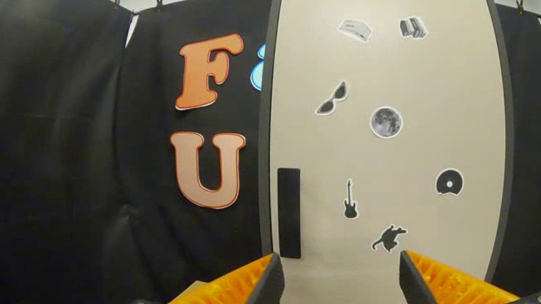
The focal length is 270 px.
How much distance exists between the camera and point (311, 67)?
373 mm

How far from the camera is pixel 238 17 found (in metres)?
1.02

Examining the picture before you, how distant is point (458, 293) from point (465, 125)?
0.33m

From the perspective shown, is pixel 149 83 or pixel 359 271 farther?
pixel 149 83

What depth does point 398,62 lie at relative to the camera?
1.114 feet

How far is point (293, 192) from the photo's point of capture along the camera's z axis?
0.36 m

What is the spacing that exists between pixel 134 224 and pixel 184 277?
35.7 cm

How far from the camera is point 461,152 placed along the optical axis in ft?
1.05

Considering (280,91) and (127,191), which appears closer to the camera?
(280,91)

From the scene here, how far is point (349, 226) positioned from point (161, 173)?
0.98 m

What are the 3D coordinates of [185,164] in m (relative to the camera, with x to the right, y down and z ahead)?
(-0.355, 0.060, 1.094)

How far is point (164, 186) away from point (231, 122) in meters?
0.45

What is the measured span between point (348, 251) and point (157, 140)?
101.6 cm

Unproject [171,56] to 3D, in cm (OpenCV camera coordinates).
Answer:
(-47.5, -48.0, 112.0)

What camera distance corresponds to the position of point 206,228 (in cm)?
108.3

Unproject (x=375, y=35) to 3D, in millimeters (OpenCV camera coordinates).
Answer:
(146, -199, 347)

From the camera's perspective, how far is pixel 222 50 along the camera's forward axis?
103.9cm

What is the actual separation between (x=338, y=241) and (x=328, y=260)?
40 millimetres

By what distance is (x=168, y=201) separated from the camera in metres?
1.13

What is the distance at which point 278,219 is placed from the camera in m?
0.37
